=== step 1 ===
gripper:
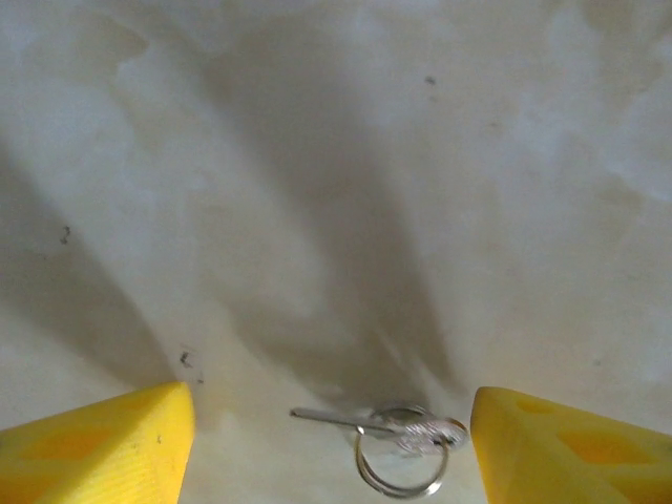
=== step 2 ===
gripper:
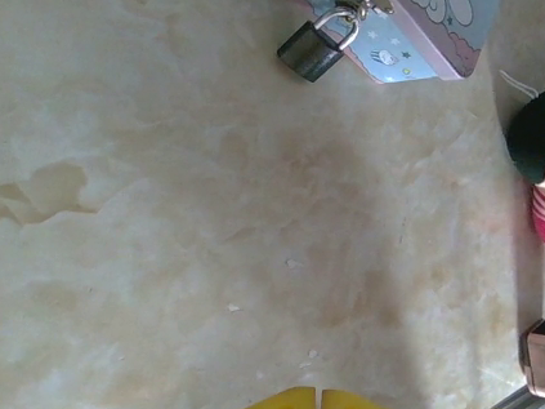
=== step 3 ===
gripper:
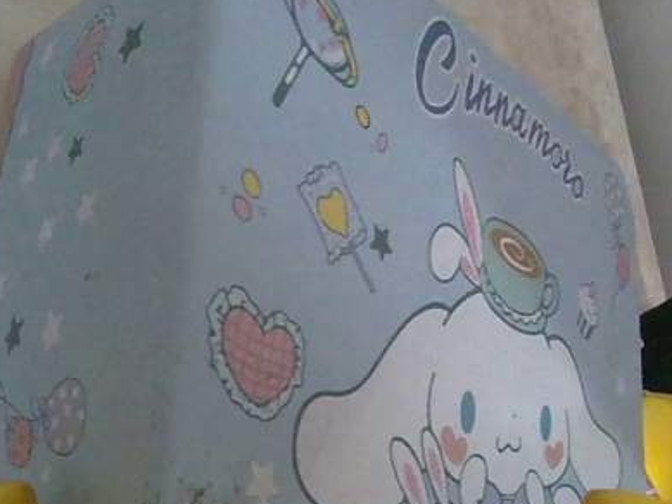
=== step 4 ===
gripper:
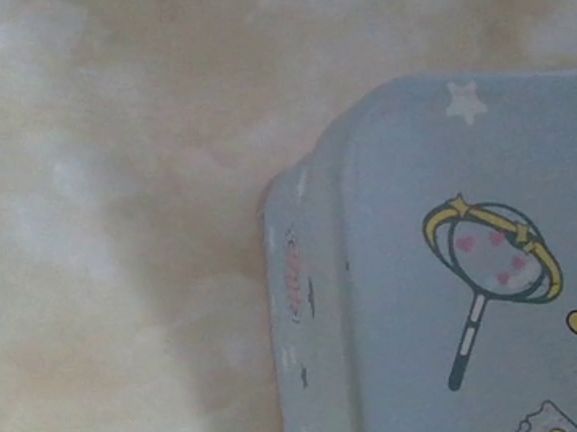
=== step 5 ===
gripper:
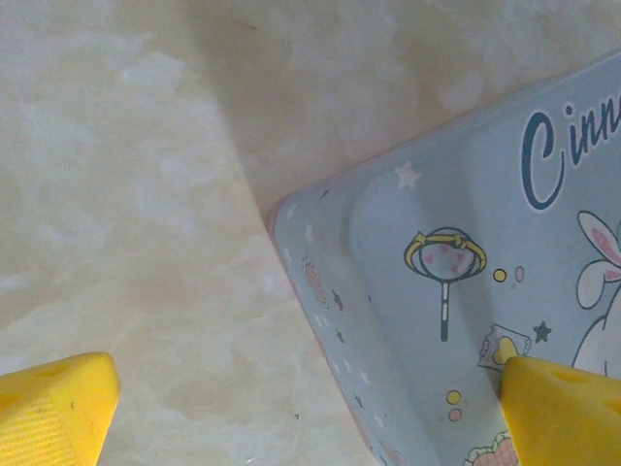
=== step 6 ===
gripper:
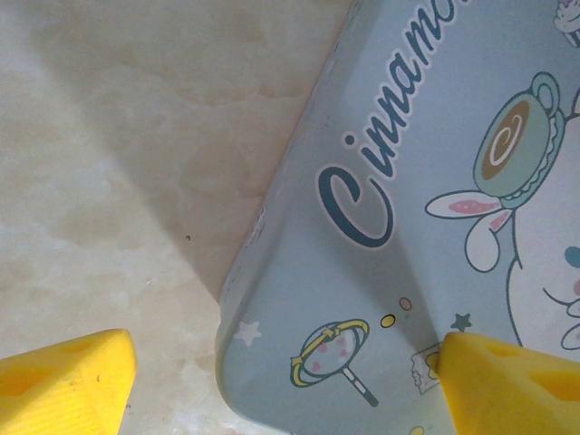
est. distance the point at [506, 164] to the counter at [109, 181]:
139 mm
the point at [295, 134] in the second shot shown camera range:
339 mm
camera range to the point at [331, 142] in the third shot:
108 mm
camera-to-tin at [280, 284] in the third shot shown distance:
96 mm
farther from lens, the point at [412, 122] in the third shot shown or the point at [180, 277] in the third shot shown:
the point at [412, 122] in the third shot shown
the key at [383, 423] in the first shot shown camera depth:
97 mm
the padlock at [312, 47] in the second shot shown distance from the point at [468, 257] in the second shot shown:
276 mm
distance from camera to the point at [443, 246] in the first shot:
89 mm
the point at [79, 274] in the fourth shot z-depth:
144 mm
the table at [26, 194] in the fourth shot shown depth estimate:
143 mm
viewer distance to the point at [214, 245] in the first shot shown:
88 mm
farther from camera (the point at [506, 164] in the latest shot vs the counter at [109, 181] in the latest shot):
the counter at [109, 181] in the latest shot
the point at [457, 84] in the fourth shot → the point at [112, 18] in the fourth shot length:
94 mm
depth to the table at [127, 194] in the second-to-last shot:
131 mm
